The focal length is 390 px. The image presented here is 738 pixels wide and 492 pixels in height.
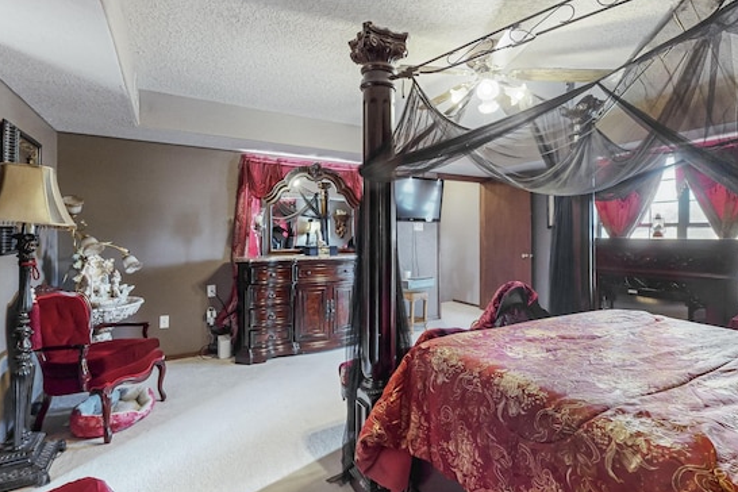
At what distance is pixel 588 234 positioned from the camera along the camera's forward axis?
3273mm

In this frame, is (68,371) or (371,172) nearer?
(371,172)

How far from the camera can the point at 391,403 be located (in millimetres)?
1854

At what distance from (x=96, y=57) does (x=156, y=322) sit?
8.97 ft

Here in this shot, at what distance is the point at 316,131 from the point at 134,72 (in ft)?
5.73

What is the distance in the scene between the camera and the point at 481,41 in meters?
2.02

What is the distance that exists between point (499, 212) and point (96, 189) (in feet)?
16.7

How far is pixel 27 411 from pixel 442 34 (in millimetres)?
3309

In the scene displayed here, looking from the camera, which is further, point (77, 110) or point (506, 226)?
point (506, 226)

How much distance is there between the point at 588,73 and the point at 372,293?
1722 mm

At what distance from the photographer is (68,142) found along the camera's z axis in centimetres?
360

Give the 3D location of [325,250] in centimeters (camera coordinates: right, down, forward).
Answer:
(-50, 5, 455)

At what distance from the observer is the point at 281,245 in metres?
4.58

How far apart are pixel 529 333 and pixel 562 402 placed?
894mm

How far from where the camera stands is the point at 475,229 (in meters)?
6.85

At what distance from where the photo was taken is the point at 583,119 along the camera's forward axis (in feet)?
5.81

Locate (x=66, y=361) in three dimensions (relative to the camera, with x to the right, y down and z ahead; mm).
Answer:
(-1866, 710, 2491)

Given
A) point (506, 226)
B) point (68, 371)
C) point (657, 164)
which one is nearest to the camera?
point (657, 164)

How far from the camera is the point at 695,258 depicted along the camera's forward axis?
3.58 metres

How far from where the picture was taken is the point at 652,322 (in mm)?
2444

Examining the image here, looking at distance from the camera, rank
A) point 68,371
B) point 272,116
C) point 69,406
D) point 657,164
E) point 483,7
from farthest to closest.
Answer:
point 272,116
point 69,406
point 68,371
point 483,7
point 657,164

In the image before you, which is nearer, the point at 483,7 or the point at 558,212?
the point at 483,7

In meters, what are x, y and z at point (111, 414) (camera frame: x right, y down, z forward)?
(-1.68, 1.10, 2.65)
